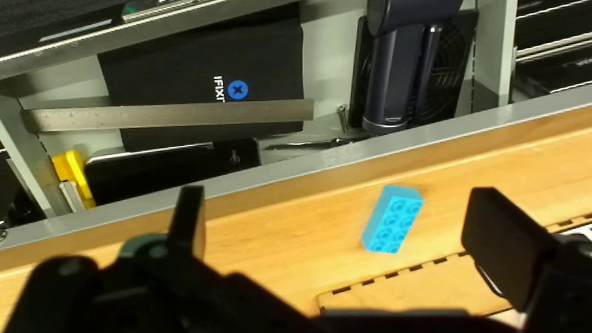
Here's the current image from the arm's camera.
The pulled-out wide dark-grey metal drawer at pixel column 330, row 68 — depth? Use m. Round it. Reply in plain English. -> Looks like 0.56 m.
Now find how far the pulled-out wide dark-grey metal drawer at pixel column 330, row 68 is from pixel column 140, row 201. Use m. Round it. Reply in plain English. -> roughly 0.26 m
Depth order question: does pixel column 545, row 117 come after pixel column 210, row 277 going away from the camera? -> yep
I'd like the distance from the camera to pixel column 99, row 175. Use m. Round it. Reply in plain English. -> About 0.53 m from the camera.
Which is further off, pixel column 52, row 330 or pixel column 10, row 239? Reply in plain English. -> That would be pixel column 10, row 239.
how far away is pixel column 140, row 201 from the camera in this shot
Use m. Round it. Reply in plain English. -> Its depth is about 0.50 m.
